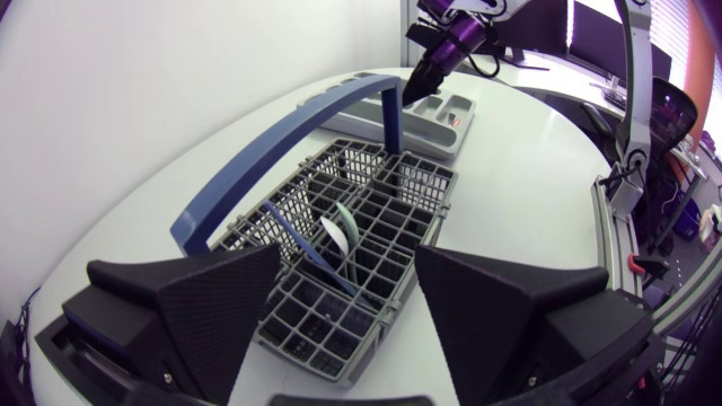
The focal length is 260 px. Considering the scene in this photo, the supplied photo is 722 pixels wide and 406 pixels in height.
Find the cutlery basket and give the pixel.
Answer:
[416, 186]

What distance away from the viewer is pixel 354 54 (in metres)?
1.00

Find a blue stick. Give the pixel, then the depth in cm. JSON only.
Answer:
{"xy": [305, 246], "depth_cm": 16.4}

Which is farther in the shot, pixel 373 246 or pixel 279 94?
pixel 279 94

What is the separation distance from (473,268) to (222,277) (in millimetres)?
69

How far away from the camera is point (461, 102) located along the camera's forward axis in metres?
0.60

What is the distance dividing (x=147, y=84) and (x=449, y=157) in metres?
0.66

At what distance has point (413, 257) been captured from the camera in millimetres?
173

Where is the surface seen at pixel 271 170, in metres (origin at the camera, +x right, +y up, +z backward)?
(-0.149, 0.025, -0.465)

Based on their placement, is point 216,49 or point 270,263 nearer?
point 270,263

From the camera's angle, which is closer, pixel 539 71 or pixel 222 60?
pixel 222 60

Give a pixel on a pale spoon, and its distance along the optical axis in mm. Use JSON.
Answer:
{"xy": [336, 235], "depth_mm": 168}

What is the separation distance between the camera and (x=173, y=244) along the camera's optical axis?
0.34 m

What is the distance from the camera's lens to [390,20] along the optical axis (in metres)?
1.11

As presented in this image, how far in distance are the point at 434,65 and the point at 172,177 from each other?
579 mm

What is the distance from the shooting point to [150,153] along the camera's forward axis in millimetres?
486

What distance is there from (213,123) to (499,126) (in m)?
0.75

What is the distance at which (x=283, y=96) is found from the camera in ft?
2.61

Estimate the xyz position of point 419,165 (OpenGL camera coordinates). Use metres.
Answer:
(0.070, 0.019, -0.254)

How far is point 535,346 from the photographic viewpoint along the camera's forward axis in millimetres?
34
